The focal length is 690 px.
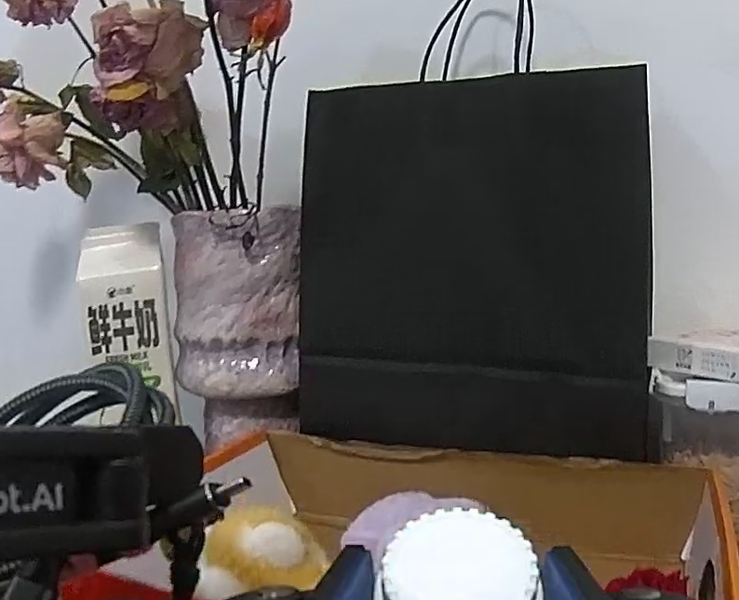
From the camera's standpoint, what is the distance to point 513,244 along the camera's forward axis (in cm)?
43.6

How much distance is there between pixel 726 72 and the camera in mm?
462

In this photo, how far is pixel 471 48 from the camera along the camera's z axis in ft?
1.790

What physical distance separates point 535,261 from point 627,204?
0.230 feet

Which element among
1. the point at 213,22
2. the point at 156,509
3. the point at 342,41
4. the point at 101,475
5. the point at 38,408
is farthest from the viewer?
the point at 342,41

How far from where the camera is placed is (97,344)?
0.521 m

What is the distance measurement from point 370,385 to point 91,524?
14.75 inches

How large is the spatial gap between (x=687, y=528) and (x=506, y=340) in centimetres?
17.1

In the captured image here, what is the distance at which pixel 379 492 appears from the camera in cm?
47.6

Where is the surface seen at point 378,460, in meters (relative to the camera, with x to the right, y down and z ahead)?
(0.005, 0.112, 0.473)

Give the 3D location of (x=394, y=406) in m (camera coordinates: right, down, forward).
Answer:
(0.017, 0.075, 0.479)

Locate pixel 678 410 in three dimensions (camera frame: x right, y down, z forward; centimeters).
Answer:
(19.9, 6.8, 40.9)

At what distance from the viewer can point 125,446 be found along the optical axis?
0.400 ft

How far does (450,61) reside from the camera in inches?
21.69

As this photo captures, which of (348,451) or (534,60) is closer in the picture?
(348,451)

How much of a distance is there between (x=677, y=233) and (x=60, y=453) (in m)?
0.484

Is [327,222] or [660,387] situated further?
[327,222]

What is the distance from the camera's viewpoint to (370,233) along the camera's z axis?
1.581 ft

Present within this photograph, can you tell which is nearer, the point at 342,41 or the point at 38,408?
the point at 38,408

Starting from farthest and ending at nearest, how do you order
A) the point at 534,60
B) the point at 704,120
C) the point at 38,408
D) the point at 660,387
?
the point at 534,60, the point at 704,120, the point at 660,387, the point at 38,408

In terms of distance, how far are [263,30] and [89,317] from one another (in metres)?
0.271

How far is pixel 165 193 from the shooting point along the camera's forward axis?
0.544 m

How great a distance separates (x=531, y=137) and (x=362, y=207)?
0.128 m
